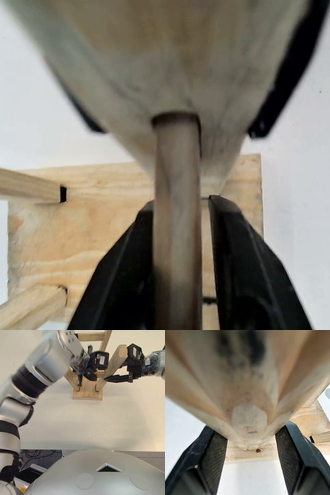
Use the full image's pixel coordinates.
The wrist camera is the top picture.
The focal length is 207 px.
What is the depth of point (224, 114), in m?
0.06
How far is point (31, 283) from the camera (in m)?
0.19
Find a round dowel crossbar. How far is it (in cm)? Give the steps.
Position in the image: (177, 157)
Edges: (153, 222), (200, 221)
Size in pixels = √((200 − 153)² + (222 − 221)²) = 47 px
Real size ≈ 1.3 cm
Depth = focal length × real size / size in pixels = 207 × 1.3 / 47 = 5.7 cm
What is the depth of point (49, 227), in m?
0.19
